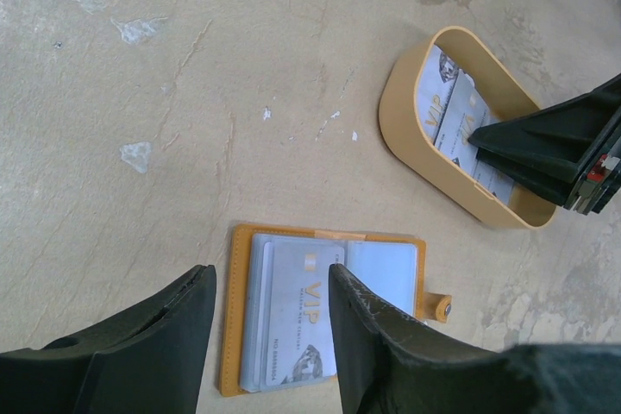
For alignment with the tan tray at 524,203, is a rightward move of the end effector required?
yes
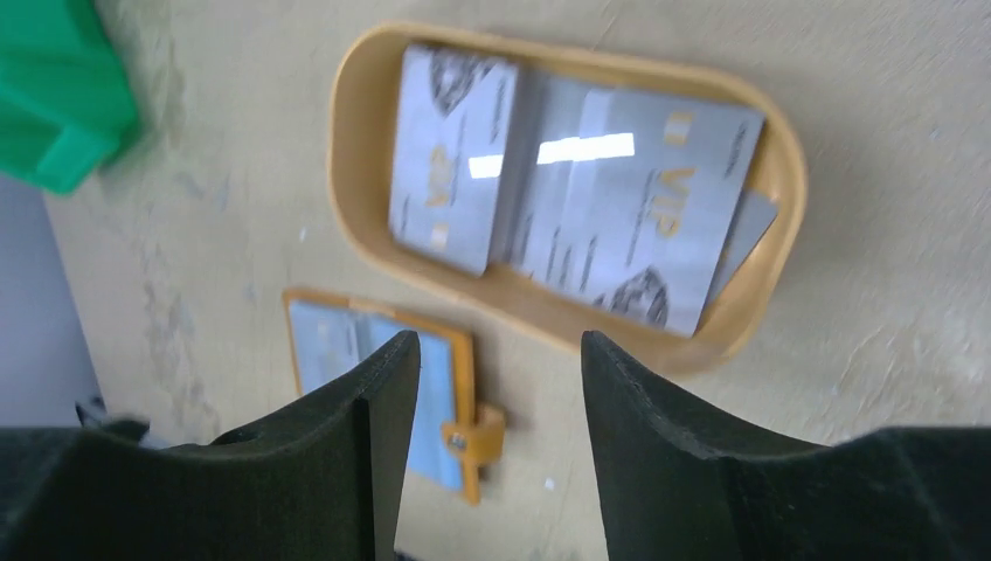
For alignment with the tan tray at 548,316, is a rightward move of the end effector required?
yes
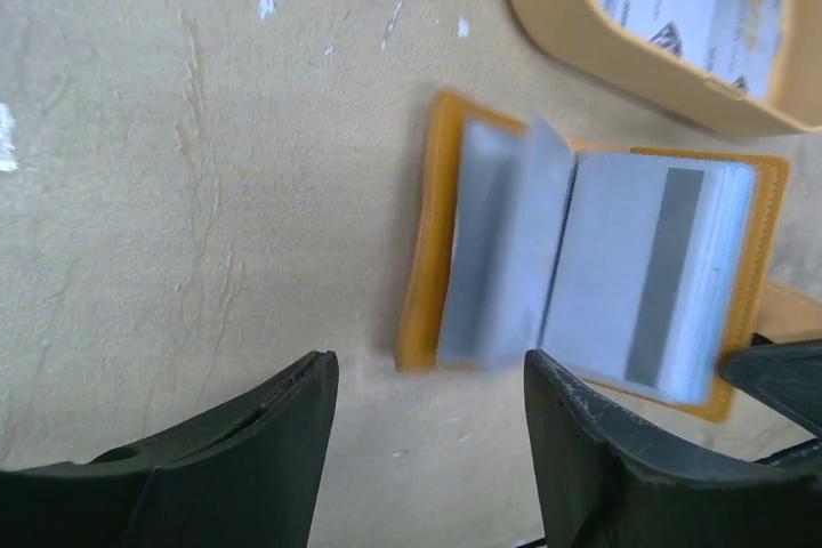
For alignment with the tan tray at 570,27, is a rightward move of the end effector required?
yes
